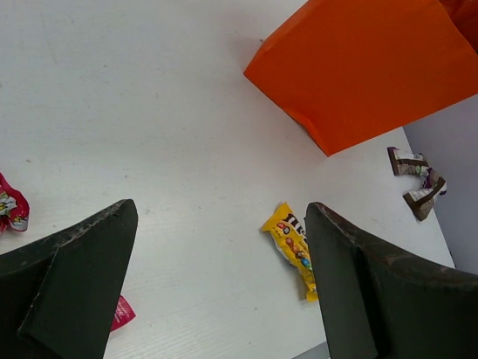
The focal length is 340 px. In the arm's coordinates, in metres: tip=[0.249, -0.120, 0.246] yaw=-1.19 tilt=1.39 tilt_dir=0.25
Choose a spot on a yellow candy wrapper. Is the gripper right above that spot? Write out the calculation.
Yellow candy wrapper: pixel (285, 228)
Going straight down, the gripper lands at: (86, 277)
Error right in the image: about 0.231 m
Error up in the image: about 0.081 m
Image right, in the arm's axes = (cos(yaw), sin(yaw)) = (cos(-1.19), sin(-1.19)) = (0.372, -0.928)
Image up, in the arm's axes = (-sin(yaw), cos(yaw)) = (0.928, 0.372)
Move = error right * image right + error up * image up = 0.231 * (0.372, -0.928) + 0.081 * (0.928, 0.372) = (0.161, -0.184) m
New position = tip + move = (0.249, -0.120) + (0.161, -0.184) = (0.410, -0.304) m
Length of the move = sqrt(0.161^2 + (-0.184)^2) = 0.244 m
Lined up (within 0.02 m)? 0.244 >= 0.02, so no
